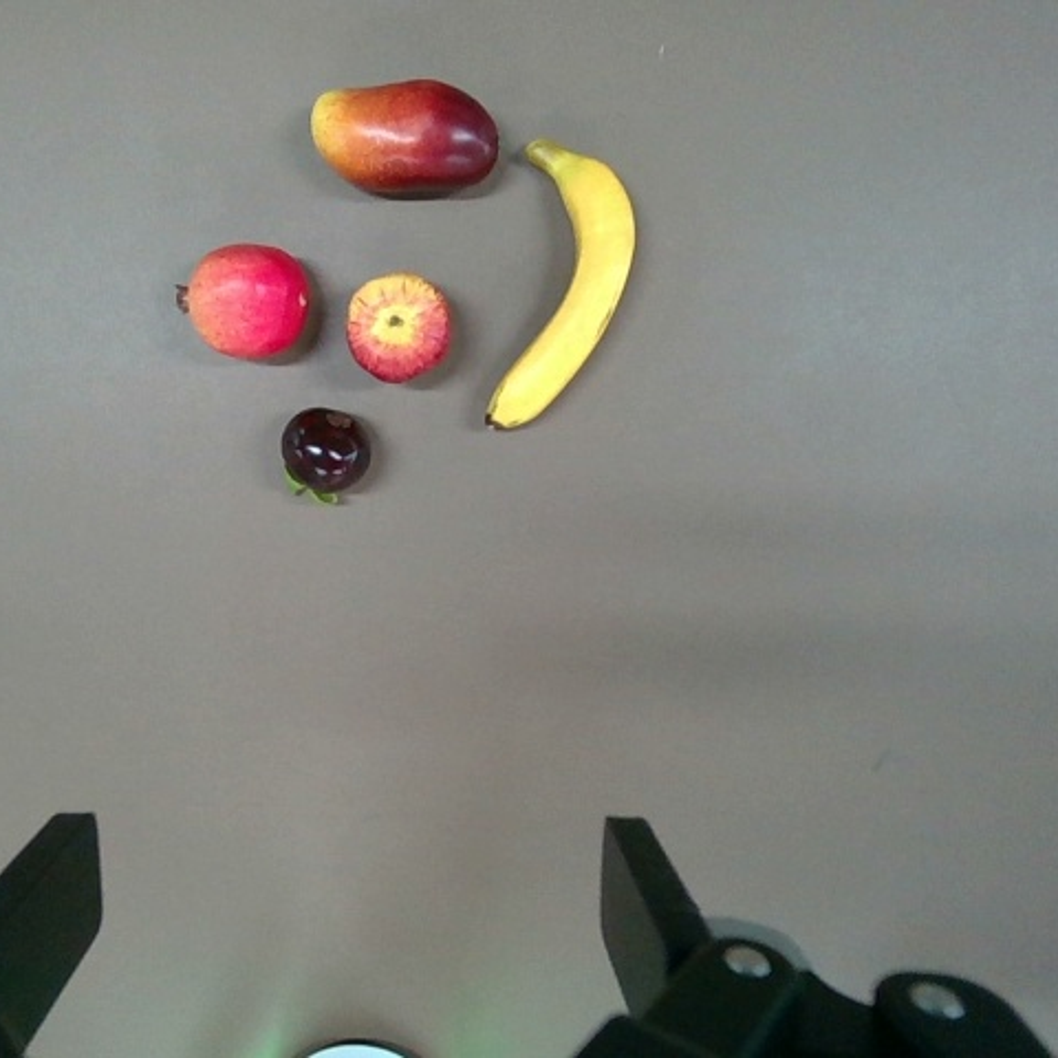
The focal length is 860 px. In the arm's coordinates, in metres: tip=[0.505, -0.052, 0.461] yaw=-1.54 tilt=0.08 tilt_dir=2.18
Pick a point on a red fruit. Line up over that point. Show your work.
Red fruit: pixel (243, 298)
Where the gripper would land: (432, 539)
Error right in the picture ~ -0.114 m
Error up in the picture ~ 0.166 m
Picture right, in the arm's axes = (cos(yaw), sin(yaw)) = (cos(-1.54), sin(-1.54)) = (0.031, -1.000)
Picture up, in the arm's axes = (-sin(yaw), cos(yaw)) = (1.000, 0.031)
Move = error right * picture right + error up * picture up = -0.114 * (0.031, -1.000) + 0.166 * (1.000, 0.031) = (0.162, 0.119) m
Goal = tip + move = (0.505, -0.052) + (0.162, 0.119) = (0.667, 0.067) m
Length of the move = sqrt(0.162**2 + 0.119**2) = 0.201 m
Lined up before moving (within 0.02 m)? 0.201 >= 0.02, so no
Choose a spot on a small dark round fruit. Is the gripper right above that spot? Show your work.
Small dark round fruit: pixel (325, 446)
Where the gripper would land: (432, 539)
Error right in the picture ~ -0.068 m
Error up in the picture ~ 0.071 m
Picture right, in the arm's axes = (cos(yaw), sin(yaw)) = (cos(-1.54), sin(-1.54)) = (0.031, -1.000)
Picture up, in the arm's axes = (-sin(yaw), cos(yaw)) = (1.000, 0.031)
Move = error right * picture right + error up * picture up = -0.068 * (0.031, -1.000) + 0.071 * (1.000, 0.031) = (0.069, 0.070) m
Goal = tip + move = (0.505, -0.052) + (0.069, 0.070) = (0.574, 0.018) m
Length of the move = sqrt(0.069**2 + 0.070**2) = 0.098 m
Lined up (within 0.02 m)? 0.098 >= 0.02, so no
